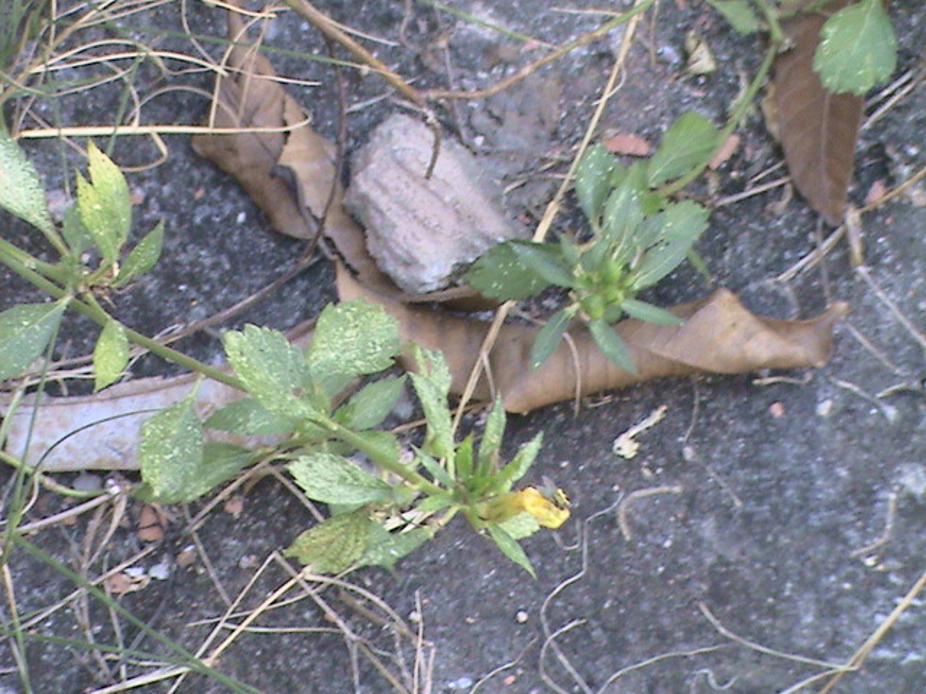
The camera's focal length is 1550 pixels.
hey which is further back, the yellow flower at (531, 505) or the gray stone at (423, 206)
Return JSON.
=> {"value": "gray stone"}
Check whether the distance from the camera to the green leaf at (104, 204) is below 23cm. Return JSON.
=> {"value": false}
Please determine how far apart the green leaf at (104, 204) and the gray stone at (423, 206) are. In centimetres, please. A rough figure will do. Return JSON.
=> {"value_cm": 12}
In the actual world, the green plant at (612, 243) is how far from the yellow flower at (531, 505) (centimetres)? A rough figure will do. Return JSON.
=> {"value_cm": 11}
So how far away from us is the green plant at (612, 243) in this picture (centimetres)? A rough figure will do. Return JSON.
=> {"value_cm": 46}
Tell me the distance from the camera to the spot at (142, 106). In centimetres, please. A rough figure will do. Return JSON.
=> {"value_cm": 53}
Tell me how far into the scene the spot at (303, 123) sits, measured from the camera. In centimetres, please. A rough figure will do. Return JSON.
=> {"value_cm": 52}
